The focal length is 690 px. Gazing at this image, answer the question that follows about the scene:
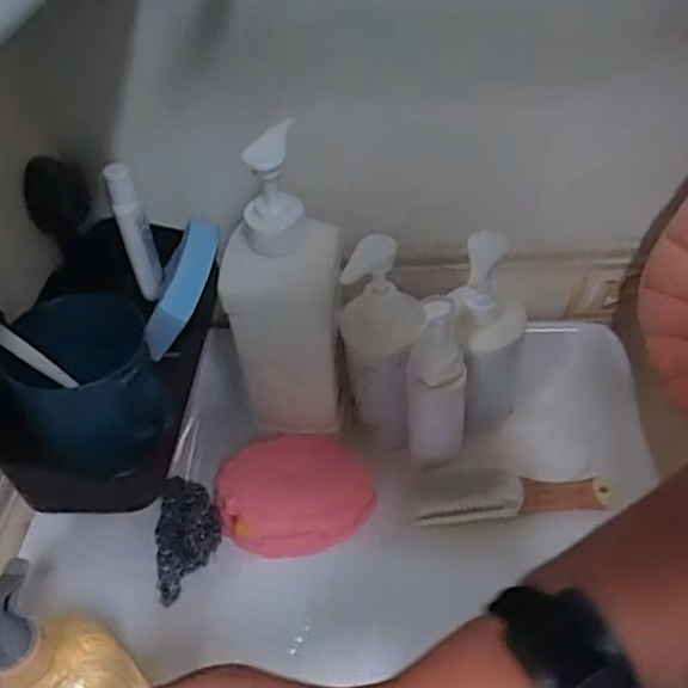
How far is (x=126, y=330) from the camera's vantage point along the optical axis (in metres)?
0.507

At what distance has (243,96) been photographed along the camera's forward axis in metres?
0.554

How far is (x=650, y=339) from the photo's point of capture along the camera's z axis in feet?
1.953

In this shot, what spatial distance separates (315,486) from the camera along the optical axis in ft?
1.752

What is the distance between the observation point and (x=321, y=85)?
0.480 m

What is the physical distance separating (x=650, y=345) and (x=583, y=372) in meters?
0.059

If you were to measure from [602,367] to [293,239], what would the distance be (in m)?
0.312

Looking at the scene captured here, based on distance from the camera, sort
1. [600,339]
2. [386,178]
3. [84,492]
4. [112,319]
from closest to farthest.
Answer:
[84,492]
[112,319]
[386,178]
[600,339]

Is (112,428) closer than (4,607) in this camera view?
No

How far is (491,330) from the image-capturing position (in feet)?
1.690

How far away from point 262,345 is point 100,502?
0.151m

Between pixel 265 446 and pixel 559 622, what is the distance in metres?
0.317

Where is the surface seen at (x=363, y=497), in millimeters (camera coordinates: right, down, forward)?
(15, 121, 545)

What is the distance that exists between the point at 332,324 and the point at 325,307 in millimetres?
17

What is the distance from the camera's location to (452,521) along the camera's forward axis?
0.543 m

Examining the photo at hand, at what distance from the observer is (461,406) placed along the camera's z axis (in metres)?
0.518

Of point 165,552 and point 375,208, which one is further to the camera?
point 375,208

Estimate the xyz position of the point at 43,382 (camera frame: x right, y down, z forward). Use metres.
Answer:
(-0.188, 0.024, 0.434)

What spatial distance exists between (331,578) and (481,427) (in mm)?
174

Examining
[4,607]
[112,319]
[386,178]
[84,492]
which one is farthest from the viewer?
[386,178]

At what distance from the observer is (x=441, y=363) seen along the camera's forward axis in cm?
49.5

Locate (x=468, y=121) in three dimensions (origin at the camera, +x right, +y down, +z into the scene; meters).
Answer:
(0.081, -0.145, 0.450)

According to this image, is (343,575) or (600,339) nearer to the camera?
(343,575)
